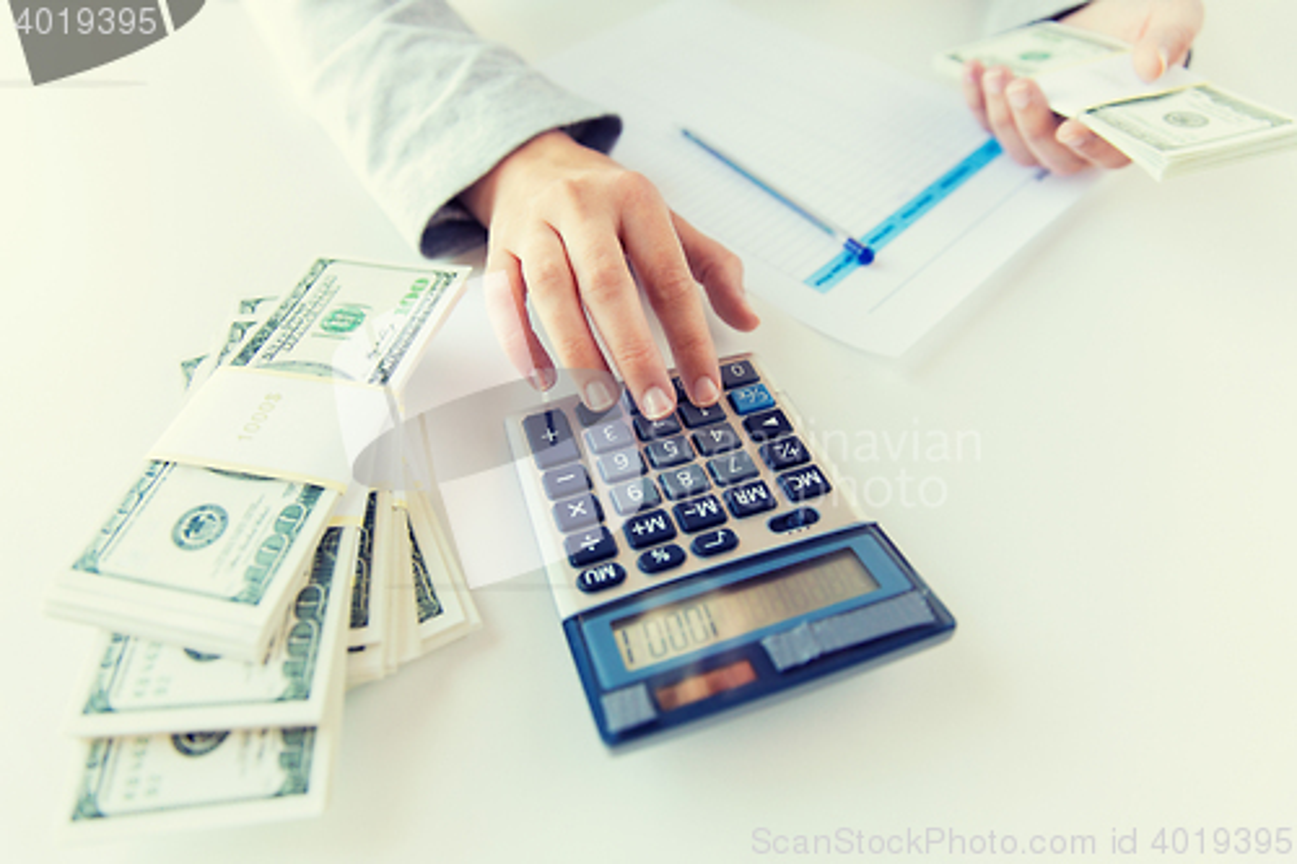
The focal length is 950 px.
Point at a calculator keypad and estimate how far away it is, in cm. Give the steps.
Location: (673, 481)
Endpoints: (548, 499), (810, 460)
Span in the image = sqrt((810 - 548)^2 + (499 - 460)^2) = 265 px
Physical span ≈ 9.5 cm
Depth = focal length * physical span / span in the image = 950 * 9.5 / 265 = 34.1 cm
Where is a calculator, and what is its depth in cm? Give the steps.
Location: (709, 553)
Endpoints: (517, 460), (937, 642)
Span in the image = sqrt((937 - 517)^2 + (642 - 460)^2) = 458 px
Physical span ≈ 15.2 cm
Depth = focal length * physical span / span in the image = 950 * 15.2 / 458 = 31.5 cm
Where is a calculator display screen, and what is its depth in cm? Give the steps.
Location: (740, 608)
Endpoints: (618, 647), (865, 569)
Span in the image = sqrt((865 - 618)^2 + (647 - 569)^2) = 259 px
Physical span ≈ 8.3 cm
Depth = focal length * physical span / span in the image = 950 * 8.3 / 259 = 30.4 cm
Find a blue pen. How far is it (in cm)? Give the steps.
Location: (789, 203)
Endpoints: (680, 131), (872, 258)
Span in the image = sqrt((872 - 680)^2 + (258 - 131)^2) = 230 px
Physical span ≈ 10.7 cm
Depth = focal length * physical span / span in the image = 950 * 10.7 / 230 = 44.2 cm
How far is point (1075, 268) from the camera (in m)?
0.439
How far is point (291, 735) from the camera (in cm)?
27.3
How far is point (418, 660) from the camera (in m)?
0.307
